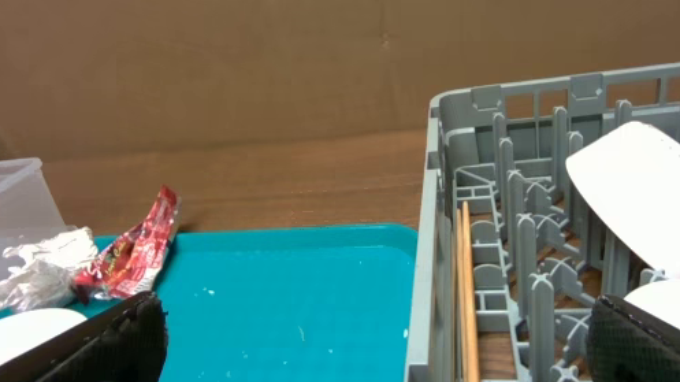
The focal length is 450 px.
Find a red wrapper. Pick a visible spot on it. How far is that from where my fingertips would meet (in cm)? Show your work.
Where the fingertips would meet: at (374, 317), depth: about 9.5 cm
Red wrapper: at (125, 267), depth: about 42.3 cm
Ahead = object depth - fingertip depth = 42.3 - 9.5 = 32.8 cm
Right of the fingertips: about -24.0 cm
Down from the fingertips: about 7.4 cm
Distance = sqrt(ahead^2 + right^2 + down^2) = sqrt(32.8^2 + (-24.0)^2 + 7.4^2) = 41.3 cm
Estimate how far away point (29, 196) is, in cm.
46.6
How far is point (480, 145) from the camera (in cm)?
46.5
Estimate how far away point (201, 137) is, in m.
0.720
